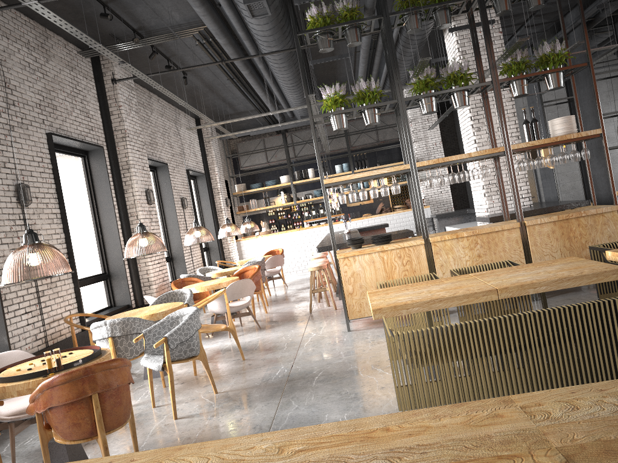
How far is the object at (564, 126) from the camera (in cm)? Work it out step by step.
Opposite edges: (548, 124), (576, 125)
Physical size ≈ 37.8 cm
Size in the image = √((576 - 548)² + (125 - 124)²) = 28 px
Focal length ≈ 540 px
Depth = focal length × physical size / size in the image = 540 × 37.8 / 28 = 729.0 cm
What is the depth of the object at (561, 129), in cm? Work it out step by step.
Opposite edges: (549, 130), (577, 129)
Physical size ≈ 36.8 cm
Size in the image = √((577 - 549)² + (130 - 129)²) = 28 px
Depth = focal length × physical size / size in the image = 540 × 36.8 / 28 = 709.7 cm
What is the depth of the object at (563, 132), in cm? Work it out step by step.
Opposite edges: (550, 134), (576, 129)
Physical size ≈ 35.9 cm
Size in the image = √((576 - 550)² + (134 - 129)²) = 26 px
Depth = focal length × physical size / size in the image = 540 × 35.9 / 26 = 745.6 cm
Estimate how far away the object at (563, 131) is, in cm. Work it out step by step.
Opposite edges: (549, 132), (577, 131)
Physical size ≈ 36.7 cm
Size in the image = √((577 - 549)² + (132 - 131)²) = 28 px
Depth = focal length × physical size / size in the image = 540 × 36.7 / 28 = 707.8 cm
